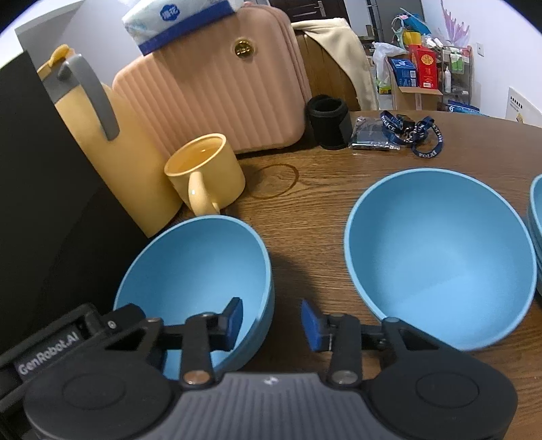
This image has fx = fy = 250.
measured depth of the black cup @ (329, 122)	12.5 in
camera-to-blue lanyard @ (417, 132) distance	11.9 in
the pink case @ (210, 91) depth beyond the yellow jug @ (112, 152)	2.2 in
more distant: the spot at (107, 79) or the yellow mug @ (207, 173)	The spot at (107, 79)
estimated 3D distance, the yellow jug @ (112, 152) to the blue lanyard @ (417, 132)	16.5 in
camera-to-spot at (417, 209) distance	7.6 in
depth at the spot at (331, 38)	15.9 in
